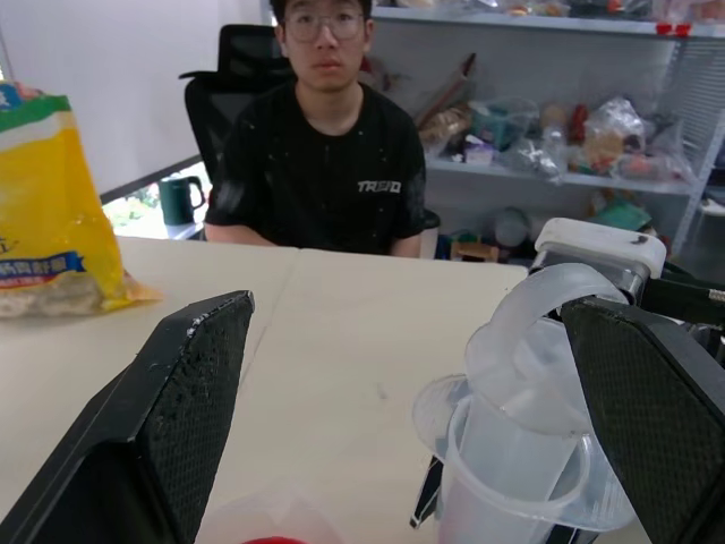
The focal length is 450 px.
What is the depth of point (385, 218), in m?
1.001
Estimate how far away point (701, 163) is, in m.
1.442
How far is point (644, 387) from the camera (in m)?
0.074
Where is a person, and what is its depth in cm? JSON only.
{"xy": [330, 149], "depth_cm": 91.0}
